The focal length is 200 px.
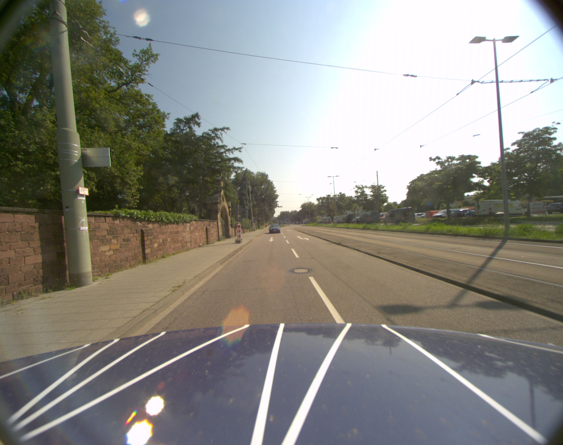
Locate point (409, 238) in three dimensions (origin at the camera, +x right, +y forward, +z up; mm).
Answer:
(8487, 13217, -915)

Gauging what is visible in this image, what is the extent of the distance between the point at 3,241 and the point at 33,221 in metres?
0.64

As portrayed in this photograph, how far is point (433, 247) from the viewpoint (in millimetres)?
9400

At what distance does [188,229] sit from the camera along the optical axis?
12155 millimetres

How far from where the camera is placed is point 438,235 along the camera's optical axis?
42.8 ft

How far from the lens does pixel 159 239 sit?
9200mm

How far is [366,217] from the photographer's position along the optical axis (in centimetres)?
4076

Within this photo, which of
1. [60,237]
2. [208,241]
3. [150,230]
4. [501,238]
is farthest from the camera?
[208,241]

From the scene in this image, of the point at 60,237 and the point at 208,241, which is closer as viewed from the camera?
the point at 60,237

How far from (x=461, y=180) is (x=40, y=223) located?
3297 centimetres

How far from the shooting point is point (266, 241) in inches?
691

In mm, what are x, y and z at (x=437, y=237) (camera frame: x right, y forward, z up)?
(9872, 12610, -818)

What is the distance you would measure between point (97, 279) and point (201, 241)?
8.25 metres

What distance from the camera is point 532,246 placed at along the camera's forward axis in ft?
25.9

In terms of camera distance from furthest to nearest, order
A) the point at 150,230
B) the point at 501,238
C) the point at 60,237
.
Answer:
the point at 501,238
the point at 150,230
the point at 60,237

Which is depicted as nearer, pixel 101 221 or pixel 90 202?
pixel 101 221

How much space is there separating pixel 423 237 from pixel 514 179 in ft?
73.5

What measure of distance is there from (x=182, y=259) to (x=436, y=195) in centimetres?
3146

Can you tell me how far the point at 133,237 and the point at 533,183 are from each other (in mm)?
36136

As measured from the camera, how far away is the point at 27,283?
429cm

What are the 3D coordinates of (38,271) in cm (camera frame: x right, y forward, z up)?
(-559, 453, -107)

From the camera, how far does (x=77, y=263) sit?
4.91 meters
